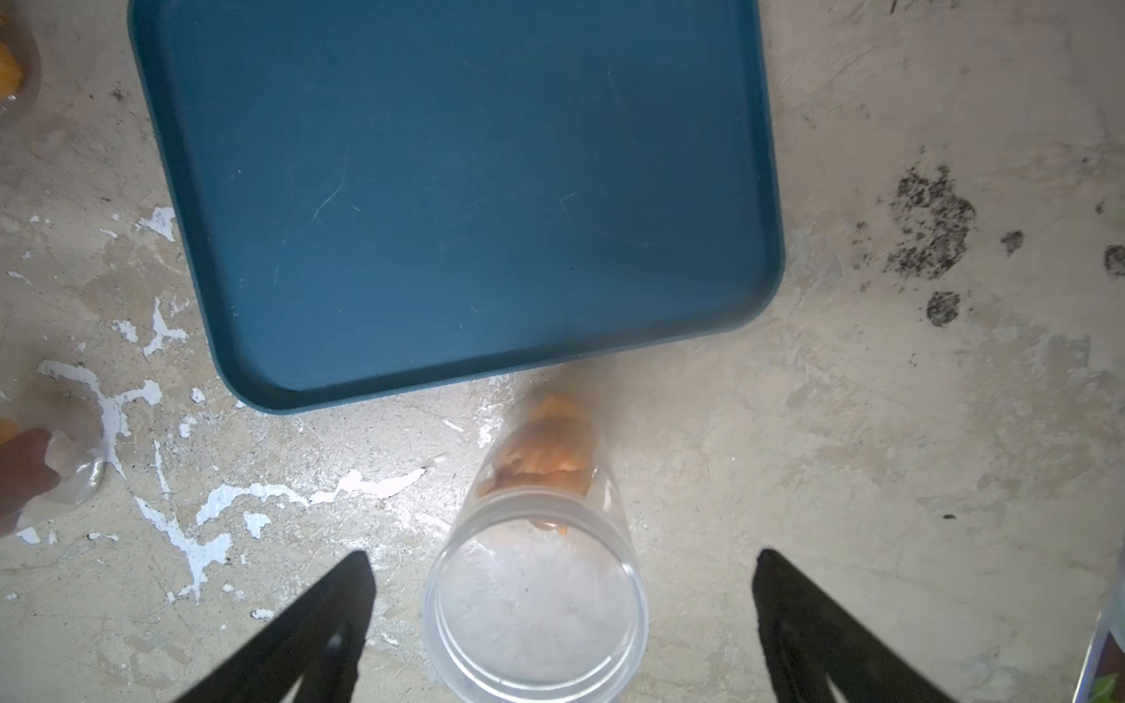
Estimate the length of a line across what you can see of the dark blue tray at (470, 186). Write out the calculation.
True size ≈ 30.8 cm
Opposite edges: (176, 209), (771, 146)
Size in pixels = √((771 - 176)² + (209 - 146)²) = 598 px
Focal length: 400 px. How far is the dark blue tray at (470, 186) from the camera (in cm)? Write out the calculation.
Depth = focal length · true size / size in pixels = 400 · 30.8 / 598 = 20.6 cm
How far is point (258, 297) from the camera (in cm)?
21.9
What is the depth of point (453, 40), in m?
0.204
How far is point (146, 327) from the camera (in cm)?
22.4
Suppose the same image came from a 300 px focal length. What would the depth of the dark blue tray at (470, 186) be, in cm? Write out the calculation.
Depth = focal length · true size / size in pixels = 300 · 30.8 / 598 = 15.5 cm
